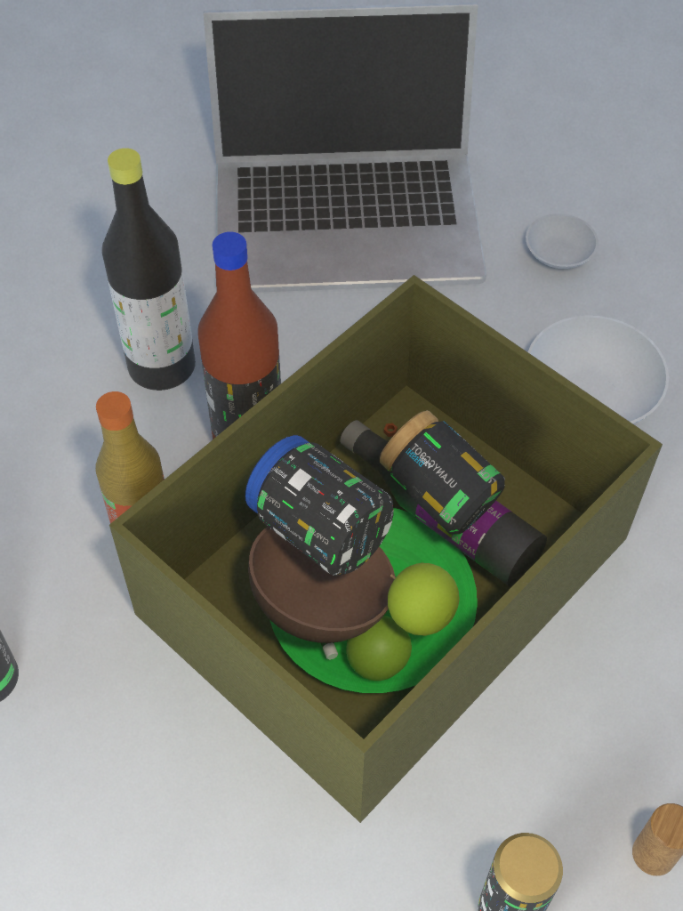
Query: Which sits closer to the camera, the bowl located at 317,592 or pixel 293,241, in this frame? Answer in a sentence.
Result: From the camera's viewpoint, the closer of the bowl located at 317,592 and pixel 293,241 is the bowl located at 317,592.
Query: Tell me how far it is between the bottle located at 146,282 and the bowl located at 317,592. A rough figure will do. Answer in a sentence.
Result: The bottle located at 146,282 and the bowl located at 317,592 are 0.3 metres apart.
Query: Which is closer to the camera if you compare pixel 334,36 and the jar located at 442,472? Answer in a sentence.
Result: Out of pixel 334,36 and the jar located at 442,472, closest to the camera is the jar located at 442,472.
